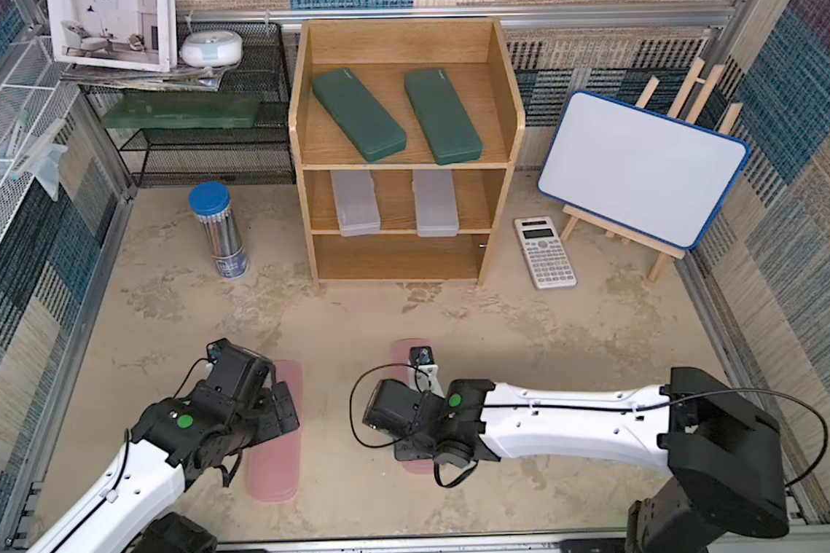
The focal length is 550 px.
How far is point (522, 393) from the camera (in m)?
0.563
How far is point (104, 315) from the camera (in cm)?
102.3
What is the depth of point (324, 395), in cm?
92.5
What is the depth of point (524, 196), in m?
1.201
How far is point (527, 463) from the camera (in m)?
0.846
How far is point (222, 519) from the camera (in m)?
0.806
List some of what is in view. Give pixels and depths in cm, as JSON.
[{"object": "white pencil case", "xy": [356, 204], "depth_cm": 93.3}, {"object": "black wire mesh rack", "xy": [156, 157], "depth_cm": 120.8}, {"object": "wooden three-tier shelf", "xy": [413, 129], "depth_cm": 85.8}, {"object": "wooden easel", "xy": [574, 215], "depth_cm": 106.5}, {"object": "white calculator", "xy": [545, 255], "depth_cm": 107.6}]
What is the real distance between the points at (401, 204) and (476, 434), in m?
0.461
